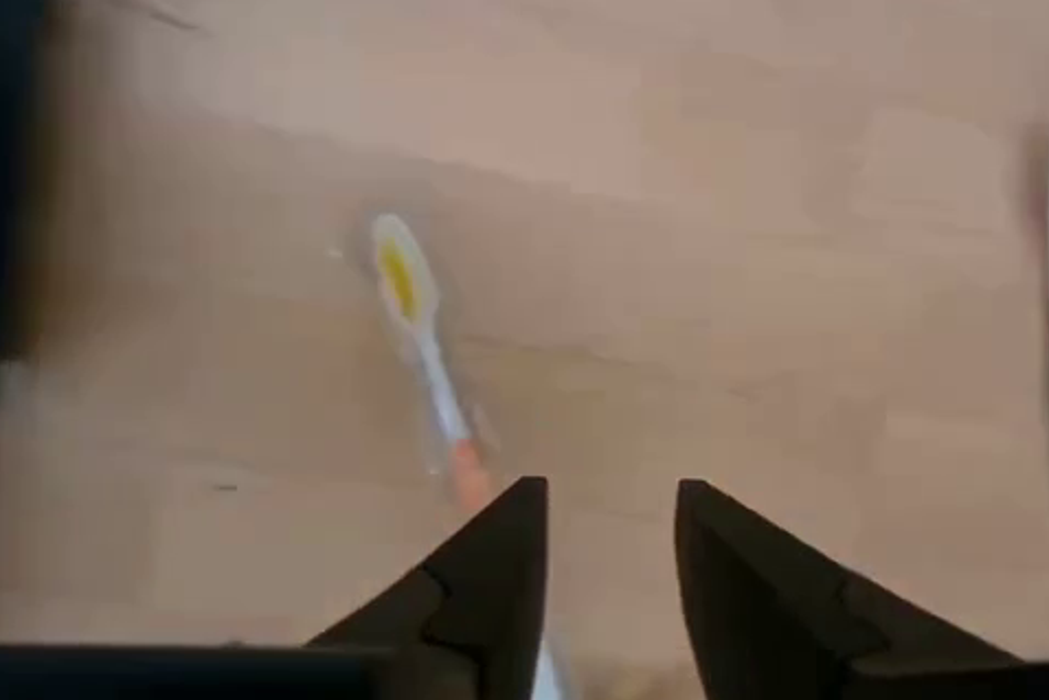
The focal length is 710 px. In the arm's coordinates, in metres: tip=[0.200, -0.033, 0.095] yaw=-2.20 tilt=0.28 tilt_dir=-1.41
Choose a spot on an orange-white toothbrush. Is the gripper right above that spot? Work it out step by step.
Orange-white toothbrush: pixel (426, 356)
Where the gripper would land: (507, 397)
Error right in the image ~ -0.023 m
Error up in the image ~ 0.013 m
Image right, in the arm's axes = (cos(yaw), sin(yaw)) = (cos(-2.20), sin(-2.20)) = (-0.589, -0.808)
Image up, in the arm's axes = (-sin(yaw), cos(yaw)) = (0.808, -0.589)
Move = error right * image right + error up * image up = -0.023 * (-0.589, -0.808) + 0.013 * (0.808, -0.589) = (0.024, 0.011) m
Goal = tip + move = (0.200, -0.033) + (0.024, 0.011) = (0.224, -0.022) m
Distance to move = sqrt(0.024**2 + 0.011**2) = 0.026 m
Lined up (within 0.02 m)? 0.026 >= 0.02, so no
